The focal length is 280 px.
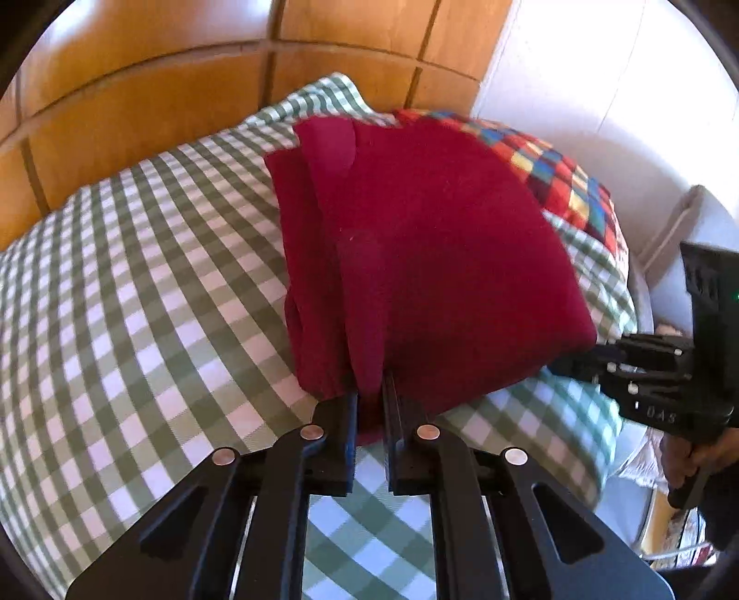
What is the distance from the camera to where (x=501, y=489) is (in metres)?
0.057

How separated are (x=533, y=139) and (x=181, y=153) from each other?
2.121ft

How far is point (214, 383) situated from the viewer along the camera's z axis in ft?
0.439

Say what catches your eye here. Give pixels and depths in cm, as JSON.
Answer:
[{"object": "green checked bedspread", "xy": [138, 300], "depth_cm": 14.9}, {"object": "dark red garment", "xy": [415, 240], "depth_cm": 12.7}]

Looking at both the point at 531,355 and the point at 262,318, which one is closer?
the point at 531,355

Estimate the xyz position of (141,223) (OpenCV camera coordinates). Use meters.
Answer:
(-0.207, -0.074, 0.190)

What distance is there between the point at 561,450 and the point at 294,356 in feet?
0.633

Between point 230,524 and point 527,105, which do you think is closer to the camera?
point 230,524

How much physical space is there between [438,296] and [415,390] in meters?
0.045

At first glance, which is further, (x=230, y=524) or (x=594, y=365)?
(x=594, y=365)

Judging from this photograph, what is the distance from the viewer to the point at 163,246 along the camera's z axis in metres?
0.181

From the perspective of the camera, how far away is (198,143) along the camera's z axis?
0.293m

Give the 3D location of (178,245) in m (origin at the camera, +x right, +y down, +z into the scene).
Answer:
(-0.150, -0.047, 0.185)

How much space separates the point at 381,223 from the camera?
125mm

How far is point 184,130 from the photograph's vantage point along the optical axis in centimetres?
30.0

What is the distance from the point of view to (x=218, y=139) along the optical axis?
305 millimetres

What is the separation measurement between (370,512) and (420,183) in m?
0.175

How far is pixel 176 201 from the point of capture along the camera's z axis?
216mm
